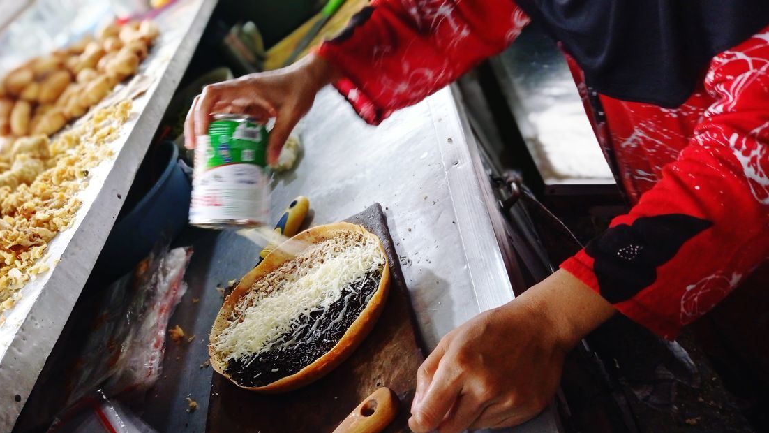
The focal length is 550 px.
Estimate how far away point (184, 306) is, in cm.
69.0
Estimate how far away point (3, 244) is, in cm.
58.4
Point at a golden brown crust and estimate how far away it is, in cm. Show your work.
Pixel: (348, 334)
Opposite edges: (232, 381), (379, 239)
Apparent size = √((379 - 232)² + (381 - 239)²) = 204 px
True size ≈ 19.3 cm
Distance from the camera = focal length × true size / apparent size = 550 × 19.3 / 204 = 52.0 cm
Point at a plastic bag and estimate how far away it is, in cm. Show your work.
Pixel: (132, 327)
Opposite edges: (70, 404), (177, 248)
Apparent size = √((177 - 70)² + (404 - 248)²) = 189 px
True size ≈ 23.1 cm
Distance from the camera = focal length × true size / apparent size = 550 × 23.1 / 189 = 67.2 cm
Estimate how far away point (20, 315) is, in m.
0.494
